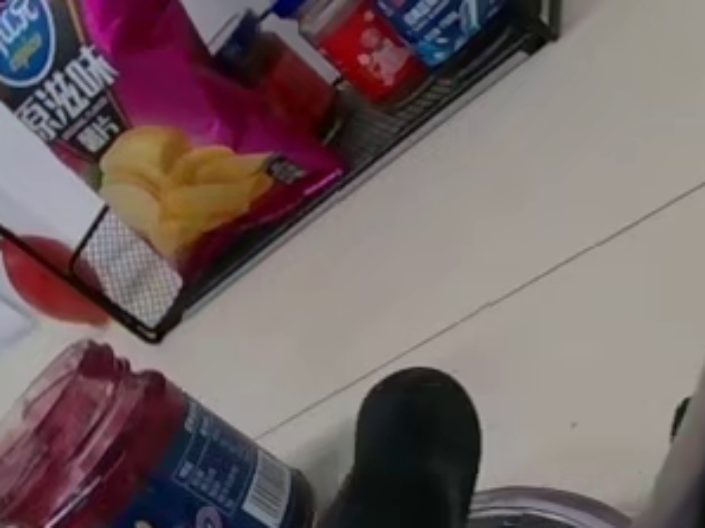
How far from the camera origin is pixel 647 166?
0.910 feet

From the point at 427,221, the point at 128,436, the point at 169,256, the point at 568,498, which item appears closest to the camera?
the point at 568,498

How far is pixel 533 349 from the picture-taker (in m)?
0.26

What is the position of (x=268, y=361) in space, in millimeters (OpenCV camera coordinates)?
(-36, 43, 415)

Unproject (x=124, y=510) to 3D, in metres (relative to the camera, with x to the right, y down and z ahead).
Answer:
(-0.058, 0.064, 0.244)

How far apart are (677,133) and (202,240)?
329 mm

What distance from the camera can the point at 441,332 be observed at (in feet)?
1.01

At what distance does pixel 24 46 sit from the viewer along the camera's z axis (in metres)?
0.50

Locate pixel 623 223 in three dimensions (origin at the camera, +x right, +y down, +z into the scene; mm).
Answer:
(79, -12, 265)

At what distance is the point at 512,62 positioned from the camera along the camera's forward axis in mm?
433

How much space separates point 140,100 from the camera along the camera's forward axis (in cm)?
49.3

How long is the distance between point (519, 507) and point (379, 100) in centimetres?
37.9

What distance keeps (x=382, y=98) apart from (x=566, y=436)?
323mm

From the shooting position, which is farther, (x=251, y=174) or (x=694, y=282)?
(x=251, y=174)

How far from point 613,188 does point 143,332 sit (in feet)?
1.17

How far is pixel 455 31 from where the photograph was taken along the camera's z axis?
0.44 m

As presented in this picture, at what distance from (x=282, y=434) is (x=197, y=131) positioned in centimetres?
20.5

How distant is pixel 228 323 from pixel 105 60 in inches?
5.60

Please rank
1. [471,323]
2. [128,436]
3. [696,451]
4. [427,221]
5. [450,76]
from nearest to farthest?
[696,451] < [128,436] < [471,323] < [427,221] < [450,76]

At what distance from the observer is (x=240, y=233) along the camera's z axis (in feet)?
1.79

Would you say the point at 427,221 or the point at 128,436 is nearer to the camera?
the point at 128,436

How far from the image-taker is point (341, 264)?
1.411 feet

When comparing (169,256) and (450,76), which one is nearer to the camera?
(450,76)
